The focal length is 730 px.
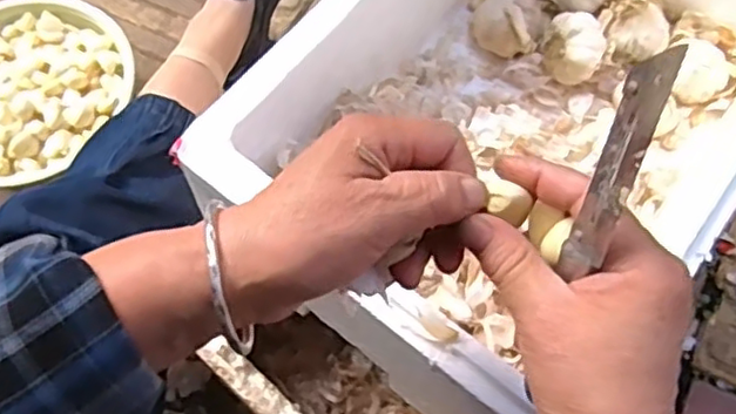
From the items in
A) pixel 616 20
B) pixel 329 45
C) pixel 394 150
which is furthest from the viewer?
pixel 616 20

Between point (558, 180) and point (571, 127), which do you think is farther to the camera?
point (571, 127)

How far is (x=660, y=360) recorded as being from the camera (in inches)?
10.49

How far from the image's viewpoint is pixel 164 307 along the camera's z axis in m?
0.265

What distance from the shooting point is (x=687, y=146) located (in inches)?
24.00

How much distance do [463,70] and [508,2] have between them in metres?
0.069

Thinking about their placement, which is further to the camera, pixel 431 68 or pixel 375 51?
pixel 431 68

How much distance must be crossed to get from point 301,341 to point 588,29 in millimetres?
394

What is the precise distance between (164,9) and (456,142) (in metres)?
0.813

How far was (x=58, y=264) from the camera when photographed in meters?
0.261

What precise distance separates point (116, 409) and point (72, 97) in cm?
65.2

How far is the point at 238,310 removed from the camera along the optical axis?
0.277 meters

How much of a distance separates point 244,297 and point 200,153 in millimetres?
198

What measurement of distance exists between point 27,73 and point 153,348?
70.9cm

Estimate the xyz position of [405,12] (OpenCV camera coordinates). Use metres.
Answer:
(0.029, -0.154, 0.574)

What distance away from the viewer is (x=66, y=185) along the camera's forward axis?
2.185ft

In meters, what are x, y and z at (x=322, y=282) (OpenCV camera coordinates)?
(-0.017, 0.028, 0.274)

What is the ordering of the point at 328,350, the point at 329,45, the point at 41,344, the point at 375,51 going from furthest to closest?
the point at 328,350
the point at 375,51
the point at 329,45
the point at 41,344

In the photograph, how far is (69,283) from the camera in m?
0.261

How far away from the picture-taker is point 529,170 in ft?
1.002

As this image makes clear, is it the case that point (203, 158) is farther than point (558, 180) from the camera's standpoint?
Yes

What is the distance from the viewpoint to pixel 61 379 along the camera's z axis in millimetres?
261

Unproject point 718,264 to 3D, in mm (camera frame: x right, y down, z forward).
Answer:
(408, 67, 858)
